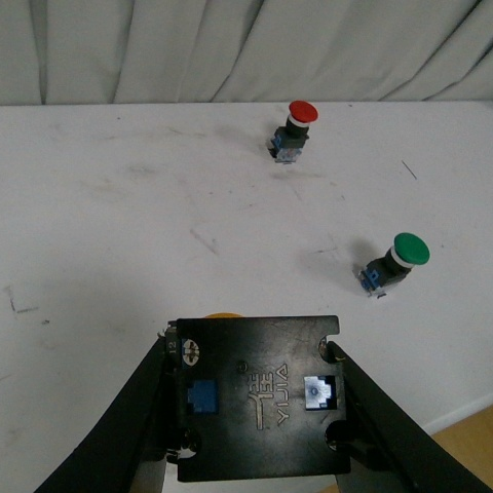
width of the green-capped button at <412, 249> in scene: 4cm
the red-capped button at <302, 110> or the green-capped button at <412, 249> in front: the green-capped button
Euclidean distance the red-capped button at <302, 110> to the green-capped button at <412, 249>: 21cm
